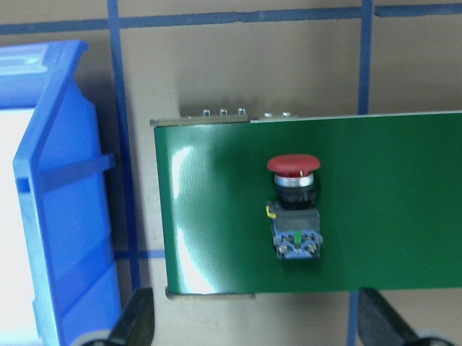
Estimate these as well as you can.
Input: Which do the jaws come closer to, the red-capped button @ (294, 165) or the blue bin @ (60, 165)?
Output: The red-capped button
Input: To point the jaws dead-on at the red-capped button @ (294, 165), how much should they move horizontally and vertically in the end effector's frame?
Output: Right by 0.035 m and up by 0.053 m
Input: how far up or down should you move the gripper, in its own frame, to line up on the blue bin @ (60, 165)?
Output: Up by 0.053 m
